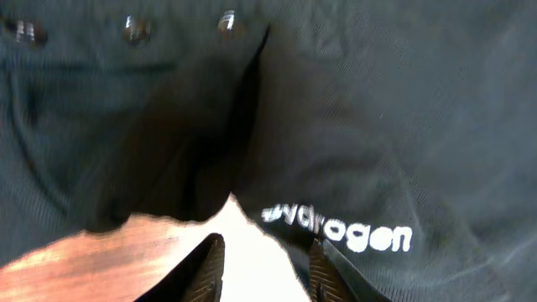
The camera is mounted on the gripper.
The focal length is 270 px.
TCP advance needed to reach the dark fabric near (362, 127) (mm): 66
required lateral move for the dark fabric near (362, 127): right
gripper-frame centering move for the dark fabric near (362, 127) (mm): right by 50, then up by 20
